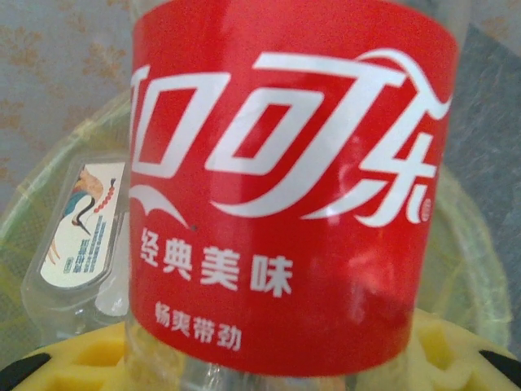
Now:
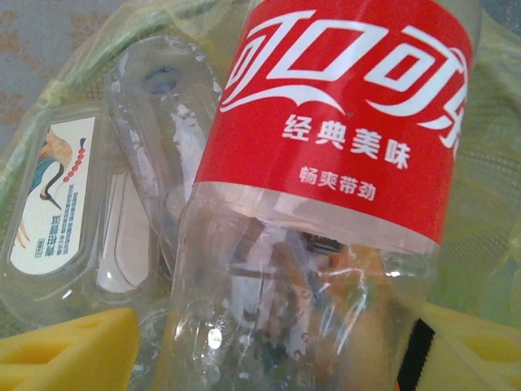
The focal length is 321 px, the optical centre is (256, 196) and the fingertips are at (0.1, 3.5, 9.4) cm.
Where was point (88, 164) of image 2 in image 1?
[116, 200]
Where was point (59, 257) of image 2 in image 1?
[85, 274]
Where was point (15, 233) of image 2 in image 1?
[45, 251]
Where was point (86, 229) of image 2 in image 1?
[111, 254]
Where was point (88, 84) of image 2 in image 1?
[116, 128]
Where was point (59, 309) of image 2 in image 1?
[68, 323]
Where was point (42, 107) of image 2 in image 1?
[73, 141]
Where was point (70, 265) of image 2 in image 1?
[86, 286]
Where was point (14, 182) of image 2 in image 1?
[34, 201]
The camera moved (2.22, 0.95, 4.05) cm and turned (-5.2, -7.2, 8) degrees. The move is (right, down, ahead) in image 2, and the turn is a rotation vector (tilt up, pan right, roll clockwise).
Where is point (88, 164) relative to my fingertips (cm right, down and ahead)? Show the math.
Same point in image 1: (116, 200)
Lens distortion: small
Without the rotation = (116, 200) rotated by (5.2, 7.2, -8) degrees = (161, 187)
Parallax in x = 161 - 88 = 73 px
Pixels from centre = 161 - 256 = -95 px
Depth = (focal length · move right - pixels from centre · move ahead) / parallax = (321 · 2.22 - (-95) · 4.05) / 73 = (712.62 - (-384.75)) / 73 = 1097.37 / 73 = 15.0 cm
Right of the camera = (x - centre x) · depth / focal length = (88 - 256) · 15.0 / 321 = -7.9 cm
Down from the camera = (y - centre y) · depth / focal length = (164 - 196) · 15.0 / 321 = -1.5 cm
Offset = (right, down, depth) - fingertips = (-7.9, -1.5, 15.0) - (0.1, 3.5, 9.4) = (-8.0, -5.0, 5.6) cm
Would the fingertips close on that exact spot? no
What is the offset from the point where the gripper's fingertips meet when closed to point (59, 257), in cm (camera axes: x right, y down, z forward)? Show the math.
Same point in image 1: (85, 274)
Lens distortion: small
Without the rotation = (85, 274) rotated by (5.2, 7.2, -8) degrees = (146, 259)
Parallax in x = 146 - 59 = 87 px
Pixels from centre = 146 - 256 = -110 px
Depth = (focal length · move right - pixels from centre · move ahead) / parallax = (321 · 2.22 - (-110) · 4.05) / 87 = (712.62 - (-445.5)) / 87 = 1158.12 / 87 = 13.3 cm
Right of the camera = (x - centre x) · depth / focal length = (59 - 256) · 13.3 / 321 = -8.2 cm
Down from the camera = (y - centre y) · depth / focal length = (257 - 196) · 13.3 / 321 = 2.5 cm
Offset = (right, down, depth) - fingertips = (-8.2, 2.5, 13.3) - (0.1, 3.5, 9.4) = (-8.3, -1.0, 3.9) cm
Would the fingertips close on that exact spot? no
